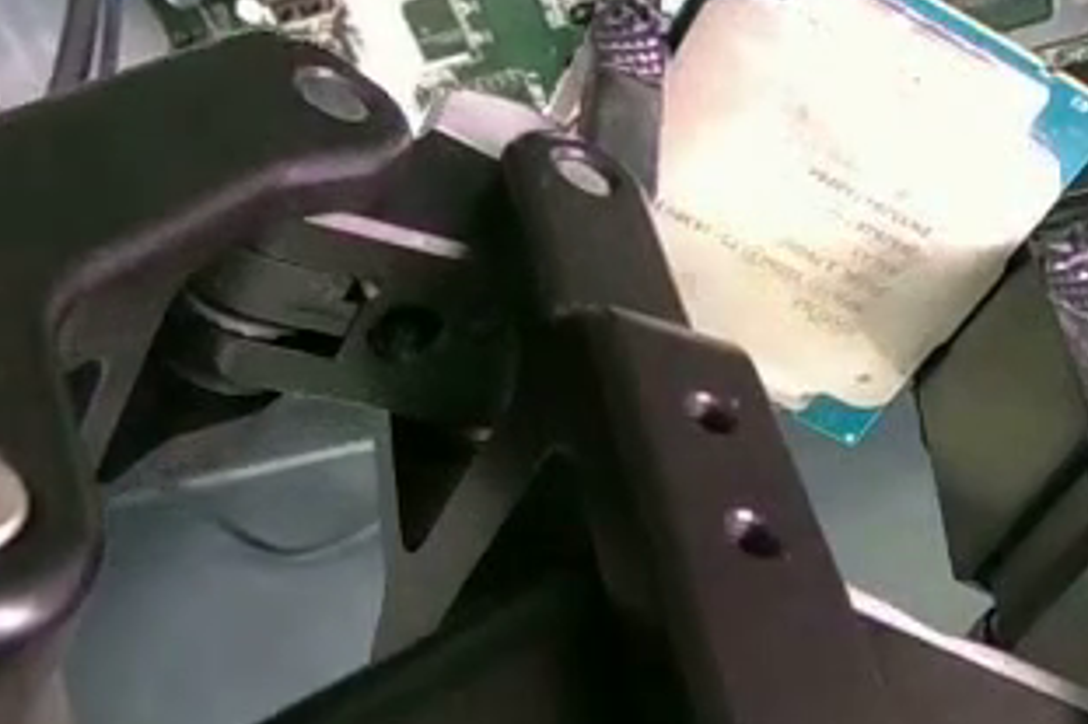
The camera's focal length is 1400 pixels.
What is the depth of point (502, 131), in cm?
12.1
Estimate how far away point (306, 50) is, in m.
0.106
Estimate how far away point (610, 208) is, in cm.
10.8
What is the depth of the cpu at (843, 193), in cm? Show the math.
True size ≈ 4.2 cm
Opposite edges: (663, 88), (995, 283)
Apparent size = √((995 - 663)² + (283 - 88)²) = 385 px
Depth = focal length × true size / apparent size = 1400 × 4.2 / 385 = 15.3 cm
